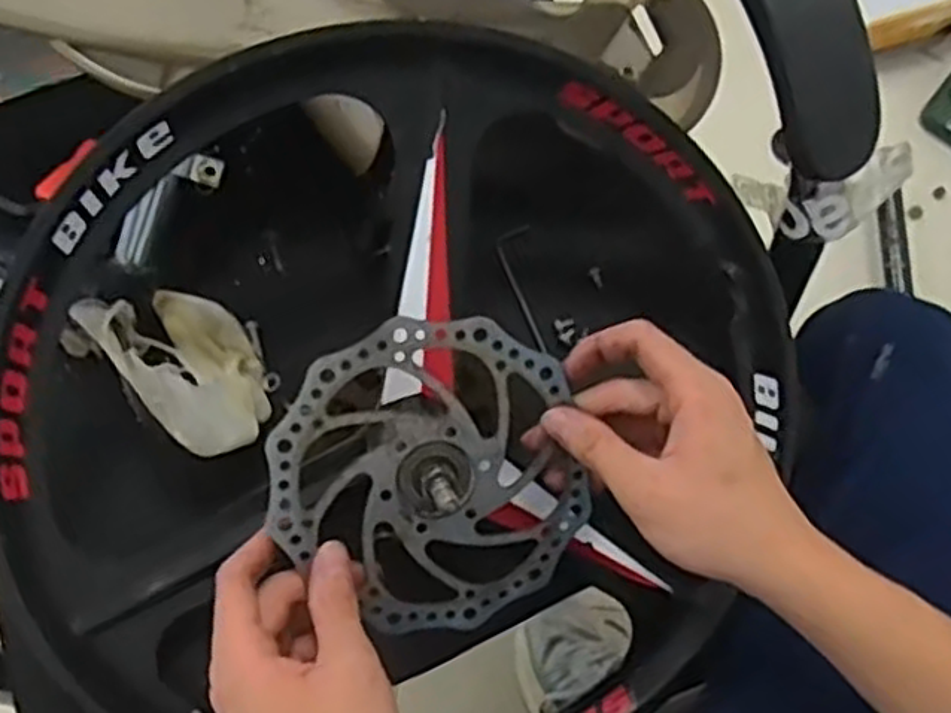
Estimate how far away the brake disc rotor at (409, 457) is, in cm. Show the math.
Opposite edges: (269, 482), (588, 482)
True size ~ 15.0 cm
Size in the image = 588 - 269 = 319 px
Focal length ~ 940 px
Depth = focal length * true size / size in the image = 940 * 15.0 / 319 = 44.2 cm
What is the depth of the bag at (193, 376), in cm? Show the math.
Opposite edges: (79, 299), (254, 441)
True size ~ 12.5 cm
Size in the image = sqrt((254 - 79)**2 + (441 - 299)**2) = 225 px
Depth = focal length * true size / size in the image = 940 * 12.5 / 225 = 52.2 cm
